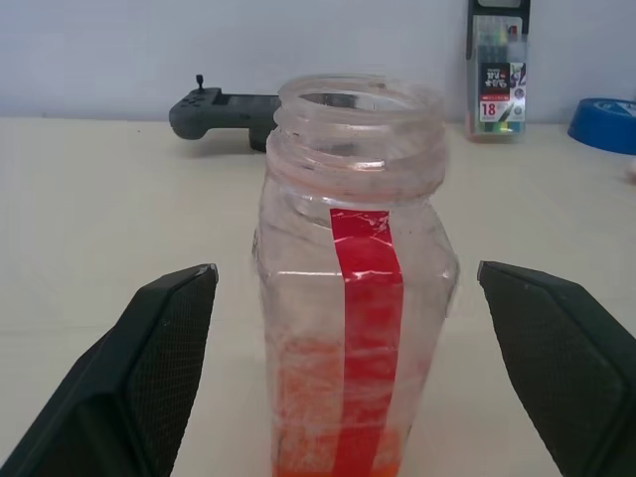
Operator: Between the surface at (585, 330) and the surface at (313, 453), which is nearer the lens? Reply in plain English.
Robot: Comparing the surface at (313, 453) with the surface at (585, 330), the nearer to the camera is the surface at (585, 330).
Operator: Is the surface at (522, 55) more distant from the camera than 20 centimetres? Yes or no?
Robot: yes
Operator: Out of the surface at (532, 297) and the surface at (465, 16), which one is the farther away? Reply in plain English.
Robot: Depth comparison of the surface at (532, 297) and the surface at (465, 16): the farther is the surface at (465, 16).
